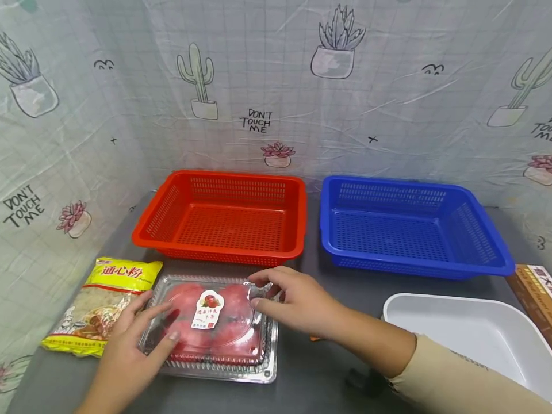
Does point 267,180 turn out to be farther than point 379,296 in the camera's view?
Yes

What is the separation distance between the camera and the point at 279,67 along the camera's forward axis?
0.519m

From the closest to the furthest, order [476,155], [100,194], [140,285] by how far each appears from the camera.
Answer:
1. [140,285]
2. [100,194]
3. [476,155]

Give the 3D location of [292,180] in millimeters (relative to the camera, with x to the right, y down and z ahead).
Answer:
(42, -73, 672)

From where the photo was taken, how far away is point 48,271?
1.524 feet

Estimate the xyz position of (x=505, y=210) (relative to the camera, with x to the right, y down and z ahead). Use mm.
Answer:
(631, 12, 768)

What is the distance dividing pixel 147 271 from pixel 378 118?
605mm

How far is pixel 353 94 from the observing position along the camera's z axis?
550 mm

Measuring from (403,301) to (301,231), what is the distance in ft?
0.734

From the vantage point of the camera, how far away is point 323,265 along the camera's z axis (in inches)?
24.30

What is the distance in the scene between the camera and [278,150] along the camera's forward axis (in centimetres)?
66.9

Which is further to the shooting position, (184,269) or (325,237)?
(184,269)

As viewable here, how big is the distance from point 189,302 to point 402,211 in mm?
587

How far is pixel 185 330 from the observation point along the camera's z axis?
1.384 feet

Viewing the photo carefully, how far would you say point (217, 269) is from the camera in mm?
613

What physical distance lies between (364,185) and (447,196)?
199 millimetres

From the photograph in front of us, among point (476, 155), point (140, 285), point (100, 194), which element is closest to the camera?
point (140, 285)

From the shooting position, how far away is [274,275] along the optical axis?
0.395m

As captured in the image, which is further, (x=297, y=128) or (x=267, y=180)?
(x=267, y=180)

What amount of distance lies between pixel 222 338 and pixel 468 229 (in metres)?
0.576

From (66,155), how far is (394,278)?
2.292 ft

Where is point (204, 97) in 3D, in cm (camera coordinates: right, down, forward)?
(-15.4, -25.8, 57.3)

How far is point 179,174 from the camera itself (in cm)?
70.3
